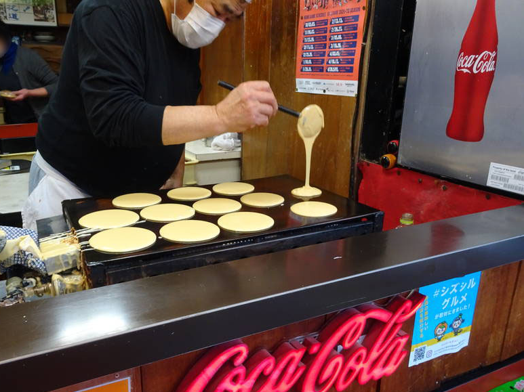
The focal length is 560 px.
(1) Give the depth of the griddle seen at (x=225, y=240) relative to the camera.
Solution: 0.936 meters
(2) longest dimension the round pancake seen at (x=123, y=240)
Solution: 0.112 meters
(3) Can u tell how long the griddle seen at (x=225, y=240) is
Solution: 0.520 meters
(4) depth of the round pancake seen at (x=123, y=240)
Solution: 0.927 meters
